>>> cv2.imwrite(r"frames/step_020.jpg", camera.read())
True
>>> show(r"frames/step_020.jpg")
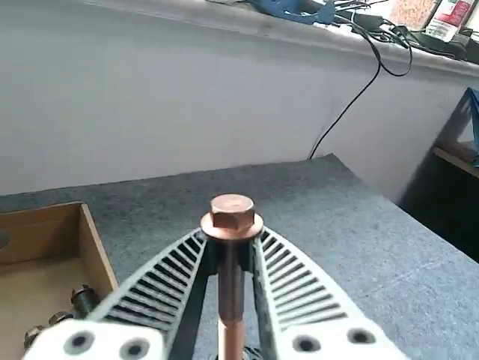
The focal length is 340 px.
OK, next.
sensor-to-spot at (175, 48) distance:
44.1 centimetres.
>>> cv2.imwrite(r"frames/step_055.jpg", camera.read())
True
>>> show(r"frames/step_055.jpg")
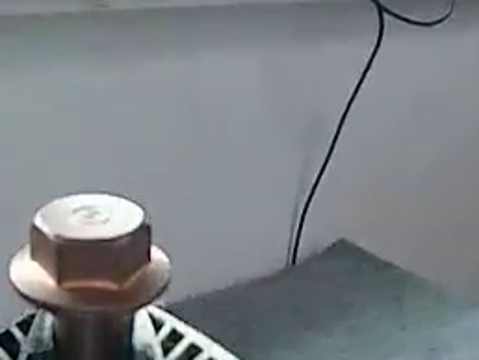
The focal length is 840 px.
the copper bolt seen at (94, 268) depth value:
12.1 centimetres.
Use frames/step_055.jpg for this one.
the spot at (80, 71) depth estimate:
55.9 centimetres.
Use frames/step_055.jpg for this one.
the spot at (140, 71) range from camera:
59.9 centimetres.
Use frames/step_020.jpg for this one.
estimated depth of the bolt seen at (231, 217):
10.7 centimetres.
